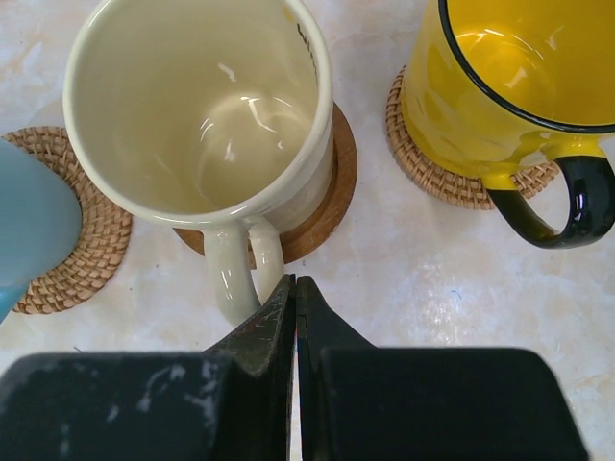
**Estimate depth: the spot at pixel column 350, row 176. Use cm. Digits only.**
19.8

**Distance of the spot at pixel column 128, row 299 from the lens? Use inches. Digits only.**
8.2

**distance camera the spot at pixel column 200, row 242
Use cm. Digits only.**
19.7

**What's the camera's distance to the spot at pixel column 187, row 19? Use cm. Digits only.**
12.7

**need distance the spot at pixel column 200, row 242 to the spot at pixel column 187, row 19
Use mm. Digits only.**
106

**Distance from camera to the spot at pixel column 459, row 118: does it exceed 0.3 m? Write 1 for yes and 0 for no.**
0

